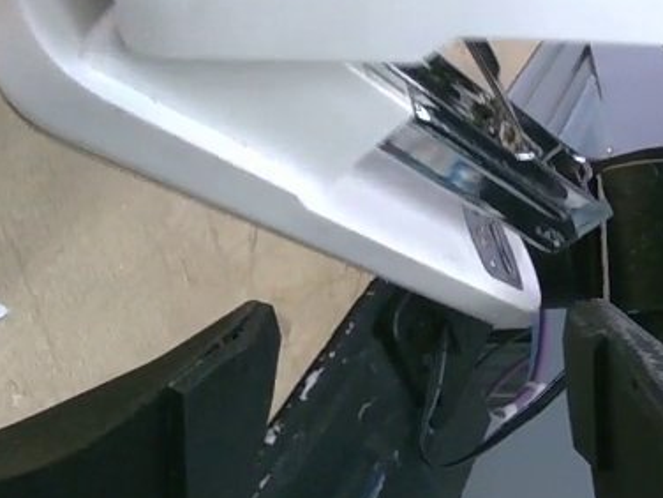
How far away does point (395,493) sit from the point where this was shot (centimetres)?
33.6 centimetres

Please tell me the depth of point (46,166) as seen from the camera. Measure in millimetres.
220 millimetres

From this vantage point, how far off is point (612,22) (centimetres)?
8.4 centimetres

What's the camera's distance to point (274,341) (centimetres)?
15.1 centimetres

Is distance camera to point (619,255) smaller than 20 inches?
yes

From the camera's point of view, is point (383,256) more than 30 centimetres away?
no

